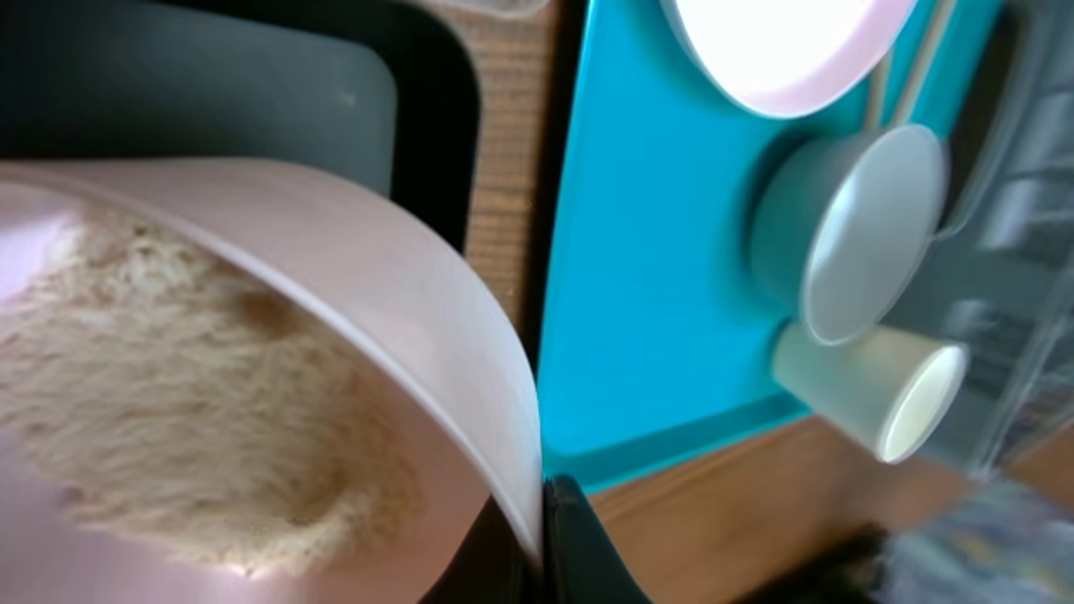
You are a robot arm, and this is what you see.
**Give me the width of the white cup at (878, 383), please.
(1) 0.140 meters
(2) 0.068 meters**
2

